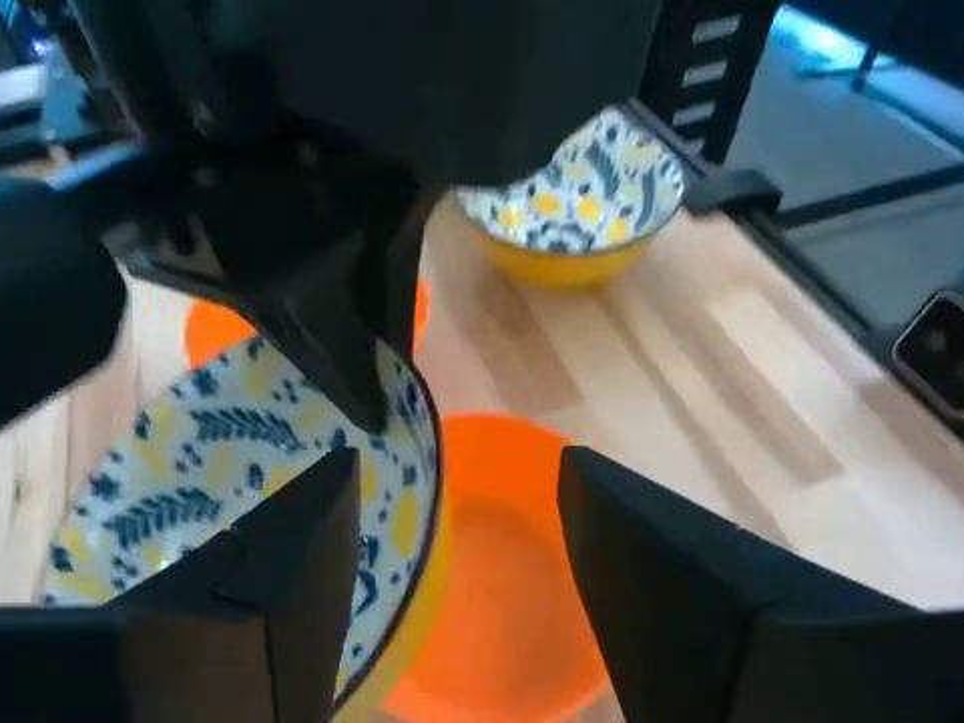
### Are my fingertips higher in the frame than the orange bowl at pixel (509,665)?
Yes.

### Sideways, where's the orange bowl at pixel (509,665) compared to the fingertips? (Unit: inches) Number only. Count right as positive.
1.1

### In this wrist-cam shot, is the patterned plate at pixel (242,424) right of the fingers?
No.

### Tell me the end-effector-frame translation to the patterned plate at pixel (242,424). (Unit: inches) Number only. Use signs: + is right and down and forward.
(-2.5, 1.3, 3.7)

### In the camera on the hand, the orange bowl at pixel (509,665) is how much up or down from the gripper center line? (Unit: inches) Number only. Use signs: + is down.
5.2

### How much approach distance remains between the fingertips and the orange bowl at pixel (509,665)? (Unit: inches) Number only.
3.7

